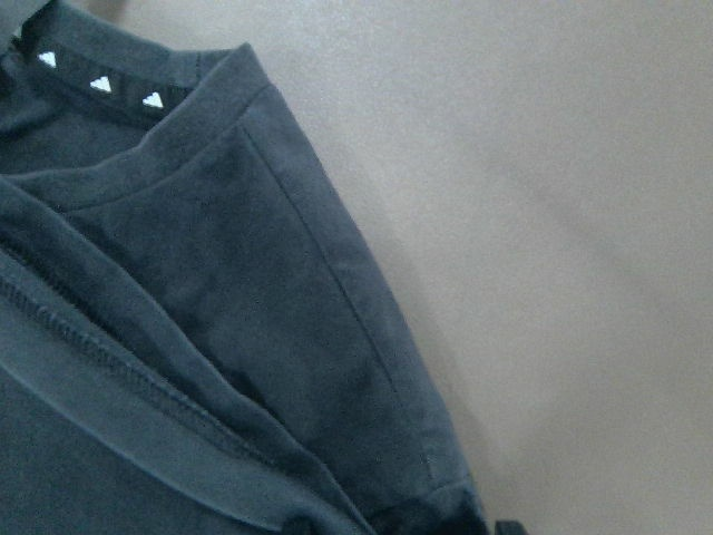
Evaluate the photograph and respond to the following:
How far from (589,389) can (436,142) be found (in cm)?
8.9

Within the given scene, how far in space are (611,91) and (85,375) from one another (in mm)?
184

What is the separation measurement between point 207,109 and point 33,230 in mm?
70

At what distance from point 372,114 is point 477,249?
56mm

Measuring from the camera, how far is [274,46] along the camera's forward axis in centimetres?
17.5

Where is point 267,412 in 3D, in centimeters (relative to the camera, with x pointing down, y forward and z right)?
(4.5, 15.6, -2.7)

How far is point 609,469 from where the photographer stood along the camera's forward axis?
0.491ft

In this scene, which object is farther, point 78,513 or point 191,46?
point 191,46

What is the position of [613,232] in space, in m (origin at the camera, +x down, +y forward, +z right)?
(-0.010, 0.155, 0.077)

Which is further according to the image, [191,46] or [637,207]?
[191,46]

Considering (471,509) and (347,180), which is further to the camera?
(347,180)

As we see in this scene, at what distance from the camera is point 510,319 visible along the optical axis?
0.515 ft

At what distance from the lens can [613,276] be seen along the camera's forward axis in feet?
0.505

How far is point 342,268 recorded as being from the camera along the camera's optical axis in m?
0.158

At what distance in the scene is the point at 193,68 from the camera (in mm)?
166

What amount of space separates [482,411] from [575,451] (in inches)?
1.12

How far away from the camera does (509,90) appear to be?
0.163 metres

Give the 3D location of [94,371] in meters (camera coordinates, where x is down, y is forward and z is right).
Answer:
(0.033, 0.158, -0.081)

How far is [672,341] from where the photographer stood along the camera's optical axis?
150 millimetres

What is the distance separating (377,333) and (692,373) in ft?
0.302

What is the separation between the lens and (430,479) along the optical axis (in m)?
0.148
